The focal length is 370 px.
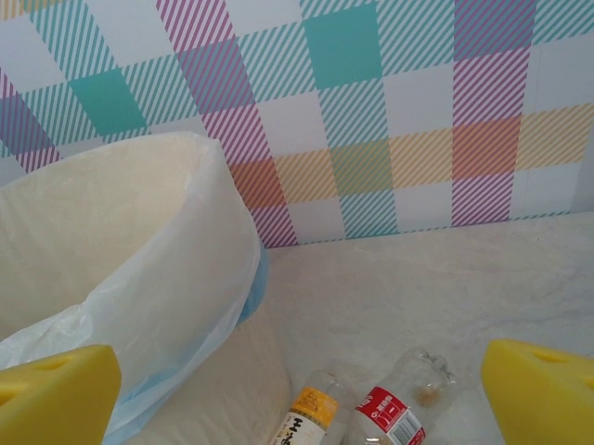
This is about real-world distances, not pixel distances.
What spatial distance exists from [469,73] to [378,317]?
1.106ft

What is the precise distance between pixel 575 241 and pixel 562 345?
0.597 ft

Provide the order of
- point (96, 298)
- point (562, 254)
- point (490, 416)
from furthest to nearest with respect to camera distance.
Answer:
point (562, 254) > point (490, 416) > point (96, 298)

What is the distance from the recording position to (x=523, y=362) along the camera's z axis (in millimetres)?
77

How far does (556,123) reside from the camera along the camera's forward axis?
0.489m

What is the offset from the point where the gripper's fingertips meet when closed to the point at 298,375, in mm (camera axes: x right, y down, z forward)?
(5, 151, 354)

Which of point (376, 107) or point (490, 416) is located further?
point (376, 107)

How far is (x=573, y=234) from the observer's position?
0.516 meters

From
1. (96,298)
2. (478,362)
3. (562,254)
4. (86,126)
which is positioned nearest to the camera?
(96,298)

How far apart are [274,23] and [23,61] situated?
365mm

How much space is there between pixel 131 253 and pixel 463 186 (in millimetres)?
481

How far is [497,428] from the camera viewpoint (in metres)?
0.350

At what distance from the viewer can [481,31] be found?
43.3cm

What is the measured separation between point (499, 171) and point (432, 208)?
11.0cm

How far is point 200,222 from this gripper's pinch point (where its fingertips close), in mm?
141

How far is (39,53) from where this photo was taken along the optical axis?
0.503 m

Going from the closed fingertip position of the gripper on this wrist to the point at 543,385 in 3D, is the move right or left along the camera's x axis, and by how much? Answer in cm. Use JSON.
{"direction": "right", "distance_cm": 4.8}

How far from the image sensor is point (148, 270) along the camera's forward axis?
188 millimetres

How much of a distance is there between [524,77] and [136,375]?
1.748 ft

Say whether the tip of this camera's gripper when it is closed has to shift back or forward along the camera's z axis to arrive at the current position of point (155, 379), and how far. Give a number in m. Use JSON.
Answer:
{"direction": "forward", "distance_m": 0.105}

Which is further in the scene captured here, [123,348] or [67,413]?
[123,348]

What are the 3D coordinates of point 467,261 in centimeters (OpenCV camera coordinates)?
(25.1, 5.5, 52.2)

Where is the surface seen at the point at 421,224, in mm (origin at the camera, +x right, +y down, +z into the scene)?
(216, 2, 610)

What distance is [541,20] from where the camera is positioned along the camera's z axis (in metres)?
0.421

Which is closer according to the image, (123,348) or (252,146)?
(123,348)

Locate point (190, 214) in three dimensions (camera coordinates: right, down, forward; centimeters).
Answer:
(-5.9, -0.5, 21.3)

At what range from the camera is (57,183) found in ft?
1.213
